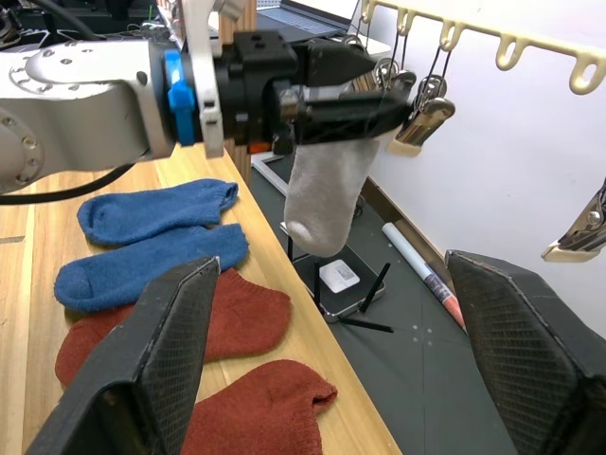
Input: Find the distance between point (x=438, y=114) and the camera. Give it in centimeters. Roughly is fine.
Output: That's 21 cm.
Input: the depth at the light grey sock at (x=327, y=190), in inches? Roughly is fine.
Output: Around 11 in.
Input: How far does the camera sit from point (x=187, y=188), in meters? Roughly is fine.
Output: It's about 0.47 m away.
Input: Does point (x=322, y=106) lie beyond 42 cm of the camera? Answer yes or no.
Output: No
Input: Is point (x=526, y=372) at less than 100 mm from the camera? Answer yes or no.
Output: Yes
